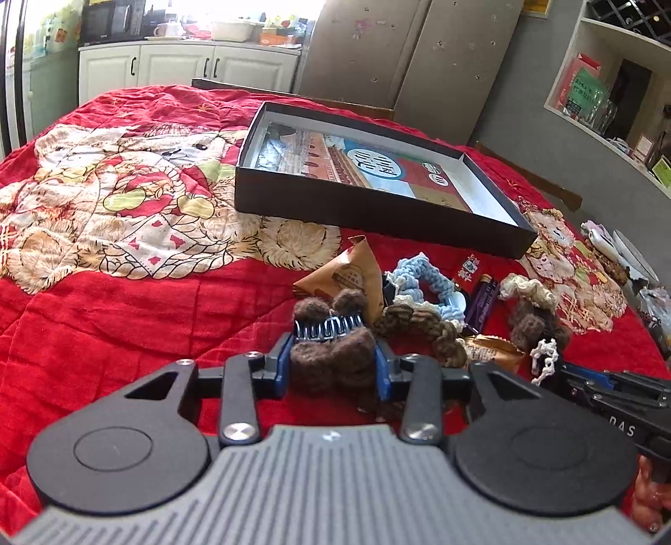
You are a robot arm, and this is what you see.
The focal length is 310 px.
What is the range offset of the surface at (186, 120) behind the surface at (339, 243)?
Close to 115 mm.
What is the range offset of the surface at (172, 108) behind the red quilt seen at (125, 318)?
Close to 228 mm.
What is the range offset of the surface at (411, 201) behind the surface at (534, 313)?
Close to 47 mm.
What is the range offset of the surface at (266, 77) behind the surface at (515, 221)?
Close to 1093 mm.
